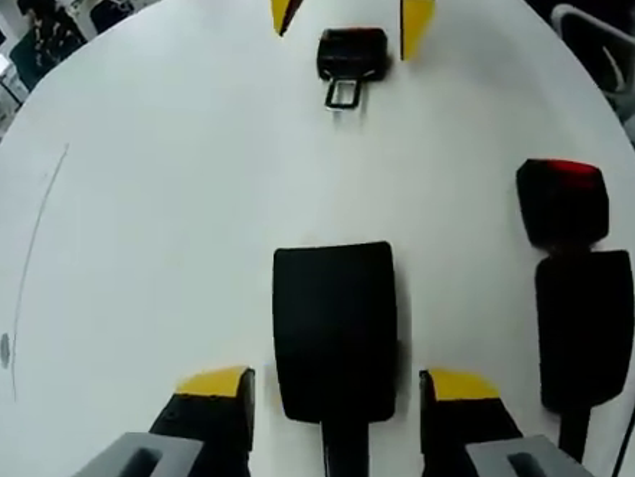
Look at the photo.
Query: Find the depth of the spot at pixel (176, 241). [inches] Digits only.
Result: 7.2
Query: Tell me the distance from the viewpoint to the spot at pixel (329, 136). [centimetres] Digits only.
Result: 18.9
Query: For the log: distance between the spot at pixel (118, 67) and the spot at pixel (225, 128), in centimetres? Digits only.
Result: 29.2
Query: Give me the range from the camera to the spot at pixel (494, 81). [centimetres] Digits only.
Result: 18.5
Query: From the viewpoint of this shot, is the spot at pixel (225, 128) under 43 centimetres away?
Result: yes
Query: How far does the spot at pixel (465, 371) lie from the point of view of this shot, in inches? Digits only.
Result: 5.0
